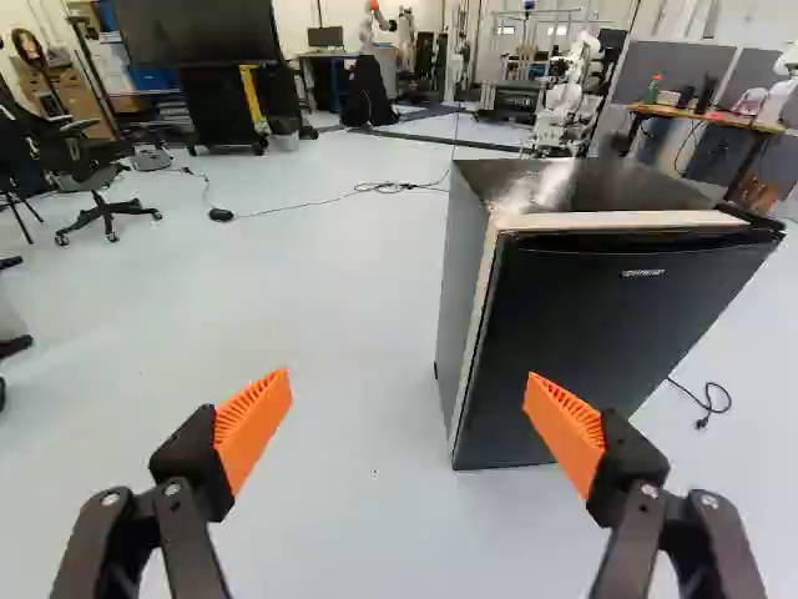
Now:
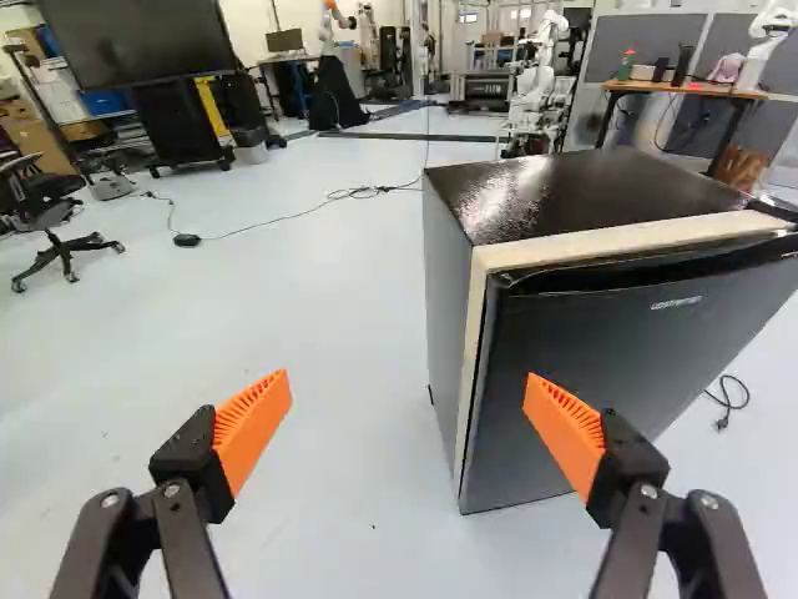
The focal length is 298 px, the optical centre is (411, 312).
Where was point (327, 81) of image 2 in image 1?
[362, 80]
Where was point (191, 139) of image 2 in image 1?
[229, 122]
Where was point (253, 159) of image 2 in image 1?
[286, 147]
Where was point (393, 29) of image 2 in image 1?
[431, 35]
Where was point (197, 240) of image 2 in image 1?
[230, 215]
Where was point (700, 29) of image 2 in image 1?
[728, 62]
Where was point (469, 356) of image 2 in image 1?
[476, 310]
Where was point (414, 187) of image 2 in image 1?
[437, 187]
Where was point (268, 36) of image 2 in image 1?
[310, 31]
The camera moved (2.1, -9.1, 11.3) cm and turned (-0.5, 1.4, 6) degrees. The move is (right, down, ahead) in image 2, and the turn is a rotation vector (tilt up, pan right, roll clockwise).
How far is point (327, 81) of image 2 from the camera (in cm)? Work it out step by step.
Same point in image 1: (362, 80)
Lens distortion: small
With the camera's turn undone = (362, 80) rotated by (0.5, -1.4, -6) degrees = (330, 81)
Parallax in x = 330 − 327 = 3 px, too small to triangulate
Depth ≈ 466.3 cm
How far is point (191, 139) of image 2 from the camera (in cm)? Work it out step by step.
Same point in image 1: (229, 122)
Lens distortion: small
With the camera's turn undone = (229, 122) rotated by (0.5, -1.4, -6) degrees = (198, 136)
Parallax in x = 198 − 191 = 7 px, too small to triangulate
Depth ≈ 334.7 cm
